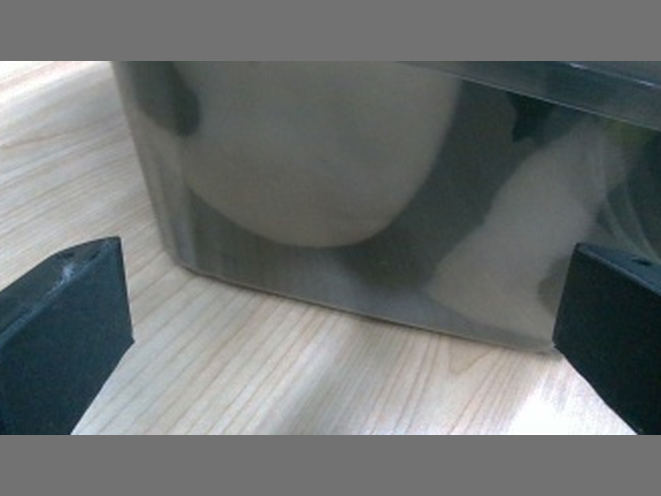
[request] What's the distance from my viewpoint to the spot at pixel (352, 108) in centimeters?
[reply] 9.9
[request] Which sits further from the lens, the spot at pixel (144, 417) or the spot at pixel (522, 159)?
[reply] spot at pixel (144, 417)
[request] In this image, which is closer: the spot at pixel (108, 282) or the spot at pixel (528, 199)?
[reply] spot at pixel (108, 282)
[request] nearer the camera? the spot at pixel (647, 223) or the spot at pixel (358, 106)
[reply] spot at pixel (358, 106)
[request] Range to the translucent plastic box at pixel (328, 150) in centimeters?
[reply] 11.1
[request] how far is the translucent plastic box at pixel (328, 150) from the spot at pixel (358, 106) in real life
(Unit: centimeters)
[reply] 1.6
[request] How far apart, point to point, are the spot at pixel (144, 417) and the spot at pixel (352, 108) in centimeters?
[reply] 12.2
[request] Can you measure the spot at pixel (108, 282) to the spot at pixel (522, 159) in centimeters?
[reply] 10.4
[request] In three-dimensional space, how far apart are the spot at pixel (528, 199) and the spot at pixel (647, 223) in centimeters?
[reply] 2.9
